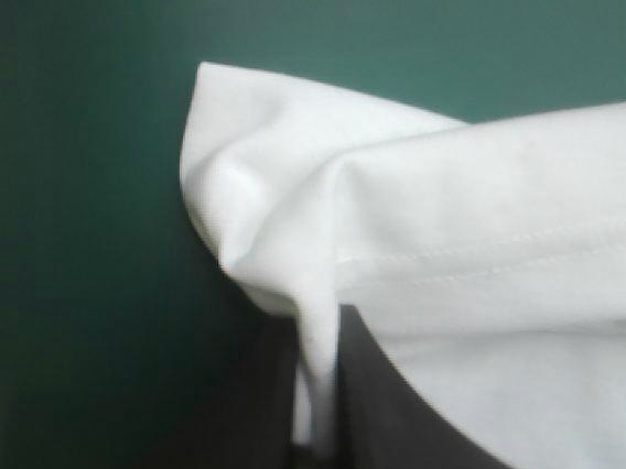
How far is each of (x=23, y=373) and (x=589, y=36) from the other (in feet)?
0.577

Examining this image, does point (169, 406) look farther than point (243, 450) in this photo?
Yes

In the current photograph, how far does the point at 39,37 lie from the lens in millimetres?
138

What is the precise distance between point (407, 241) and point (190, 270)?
0.053 m

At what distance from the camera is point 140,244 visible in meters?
0.134

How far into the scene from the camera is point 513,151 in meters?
0.135

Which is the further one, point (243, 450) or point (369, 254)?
point (369, 254)

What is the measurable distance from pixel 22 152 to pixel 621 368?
0.153 metres

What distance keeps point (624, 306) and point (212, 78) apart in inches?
4.49

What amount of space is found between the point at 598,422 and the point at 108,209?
0.127 meters

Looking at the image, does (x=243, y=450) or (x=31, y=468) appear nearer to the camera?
(x=243, y=450)

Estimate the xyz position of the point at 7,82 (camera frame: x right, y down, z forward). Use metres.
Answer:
(-0.076, -0.038, 0.136)

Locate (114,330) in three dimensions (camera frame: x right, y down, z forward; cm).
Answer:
(-4.7, 2.3, 13.1)

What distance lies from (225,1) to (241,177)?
54 millimetres

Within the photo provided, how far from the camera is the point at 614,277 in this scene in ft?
0.428

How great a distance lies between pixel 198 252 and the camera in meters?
0.136

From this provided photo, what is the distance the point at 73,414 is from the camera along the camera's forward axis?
0.127 meters

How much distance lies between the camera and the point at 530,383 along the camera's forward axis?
13.1cm

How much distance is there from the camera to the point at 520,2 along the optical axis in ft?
0.519

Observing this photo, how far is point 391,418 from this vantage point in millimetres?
76

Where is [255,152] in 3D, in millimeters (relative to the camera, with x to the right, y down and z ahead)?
(-14, -20, 129)
